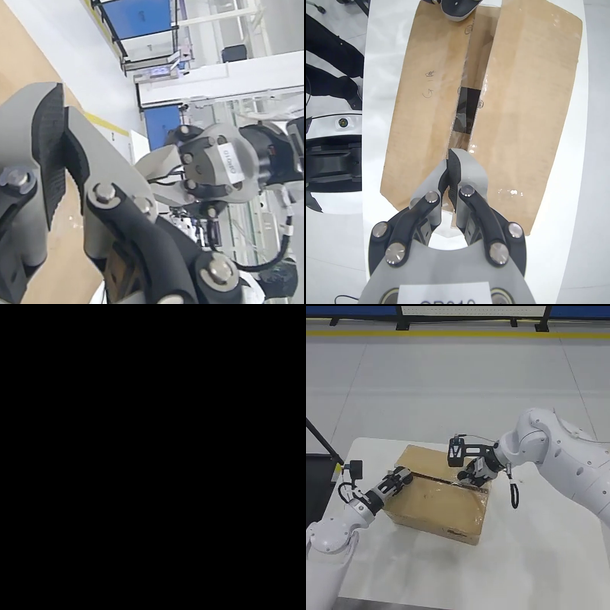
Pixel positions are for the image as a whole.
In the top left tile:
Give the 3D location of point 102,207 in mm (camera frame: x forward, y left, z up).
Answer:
(88, 13, -15)

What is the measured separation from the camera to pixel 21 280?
0.299 ft

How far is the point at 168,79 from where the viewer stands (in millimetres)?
6037

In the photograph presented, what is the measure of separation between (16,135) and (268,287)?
221.5 centimetres

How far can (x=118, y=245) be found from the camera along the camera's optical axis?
8.7cm

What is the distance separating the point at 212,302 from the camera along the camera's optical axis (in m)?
0.076

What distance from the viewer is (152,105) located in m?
6.211

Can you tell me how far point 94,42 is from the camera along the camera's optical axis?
12.849 ft

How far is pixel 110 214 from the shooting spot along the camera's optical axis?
8.7 cm

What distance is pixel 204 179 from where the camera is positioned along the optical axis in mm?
303

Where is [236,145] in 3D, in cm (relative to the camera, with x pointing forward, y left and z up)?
(32.3, -7.5, 0.7)

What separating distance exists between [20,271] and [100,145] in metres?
0.047

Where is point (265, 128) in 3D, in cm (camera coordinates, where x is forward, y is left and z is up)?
(35.1, -10.9, 2.5)

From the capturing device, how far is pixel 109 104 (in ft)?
14.539
